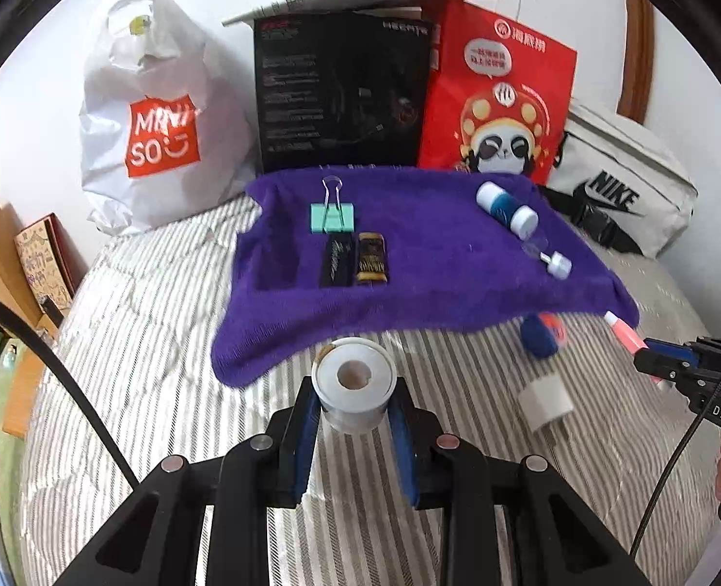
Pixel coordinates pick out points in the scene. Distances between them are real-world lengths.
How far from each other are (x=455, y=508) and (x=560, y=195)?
49.5 centimetres

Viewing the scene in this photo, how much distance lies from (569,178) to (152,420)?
597mm

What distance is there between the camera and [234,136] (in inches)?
11.37

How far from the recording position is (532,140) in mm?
345

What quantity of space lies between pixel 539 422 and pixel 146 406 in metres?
0.256

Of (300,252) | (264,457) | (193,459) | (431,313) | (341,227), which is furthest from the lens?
(341,227)

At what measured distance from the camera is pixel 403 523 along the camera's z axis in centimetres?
11.8

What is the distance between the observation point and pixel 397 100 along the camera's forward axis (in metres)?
0.311

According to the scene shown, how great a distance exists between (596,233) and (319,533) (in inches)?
19.21

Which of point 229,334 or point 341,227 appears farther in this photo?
point 341,227

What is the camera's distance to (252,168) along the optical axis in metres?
0.347

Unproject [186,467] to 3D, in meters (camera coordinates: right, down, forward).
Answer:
(-0.047, 0.047, 0.060)

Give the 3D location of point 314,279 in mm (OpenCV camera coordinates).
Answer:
(-37, -11, 236)

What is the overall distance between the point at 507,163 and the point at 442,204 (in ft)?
0.479

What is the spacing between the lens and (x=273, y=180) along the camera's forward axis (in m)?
0.296

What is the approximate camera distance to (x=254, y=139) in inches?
12.92

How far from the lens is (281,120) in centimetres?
30.6

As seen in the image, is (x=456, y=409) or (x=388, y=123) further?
(x=388, y=123)

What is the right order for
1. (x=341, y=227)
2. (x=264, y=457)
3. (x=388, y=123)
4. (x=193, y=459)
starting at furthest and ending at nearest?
(x=388, y=123), (x=341, y=227), (x=193, y=459), (x=264, y=457)

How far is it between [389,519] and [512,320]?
17.5 cm

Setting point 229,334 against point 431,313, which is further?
point 431,313

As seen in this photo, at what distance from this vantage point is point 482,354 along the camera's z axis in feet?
0.648

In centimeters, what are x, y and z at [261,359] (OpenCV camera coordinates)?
(-6.4, 4.2, 17.9)
